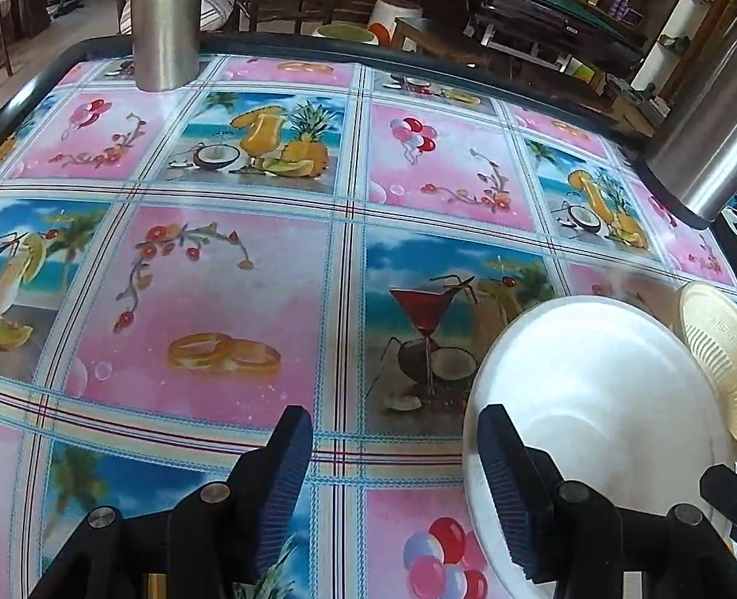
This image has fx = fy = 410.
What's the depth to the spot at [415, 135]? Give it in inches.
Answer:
12.0 in.
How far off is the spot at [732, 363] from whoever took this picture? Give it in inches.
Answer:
8.6 in.
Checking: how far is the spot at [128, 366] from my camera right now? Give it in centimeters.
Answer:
16.4 cm.
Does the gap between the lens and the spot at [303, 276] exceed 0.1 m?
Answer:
Yes.
